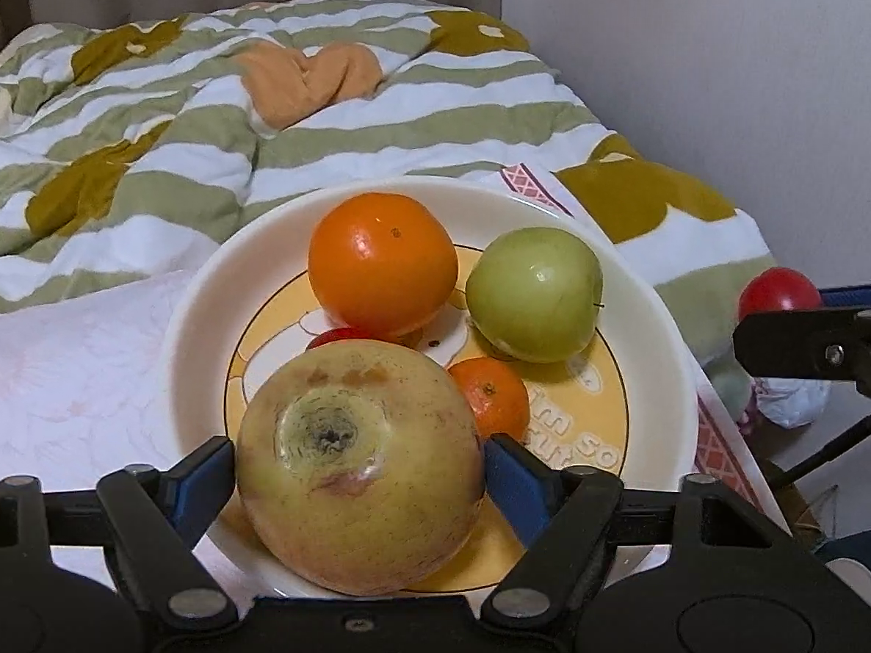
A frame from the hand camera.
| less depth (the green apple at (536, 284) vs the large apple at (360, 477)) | large apple |
